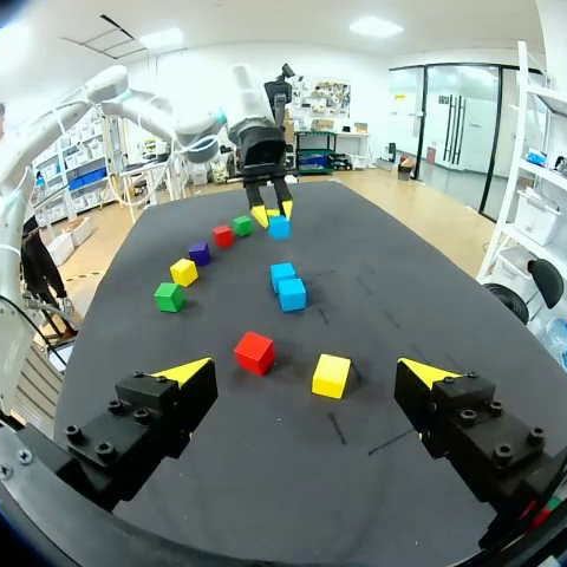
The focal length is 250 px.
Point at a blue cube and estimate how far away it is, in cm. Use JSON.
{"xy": [292, 295], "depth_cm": 31.3}
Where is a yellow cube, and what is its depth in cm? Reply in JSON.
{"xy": [332, 372], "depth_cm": 21.7}
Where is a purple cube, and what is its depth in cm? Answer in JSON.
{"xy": [197, 251], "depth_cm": 39.1}
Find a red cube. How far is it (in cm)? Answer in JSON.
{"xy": [255, 353], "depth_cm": 23.2}
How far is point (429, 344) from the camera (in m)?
0.281
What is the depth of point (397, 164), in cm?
432.2
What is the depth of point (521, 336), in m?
0.279
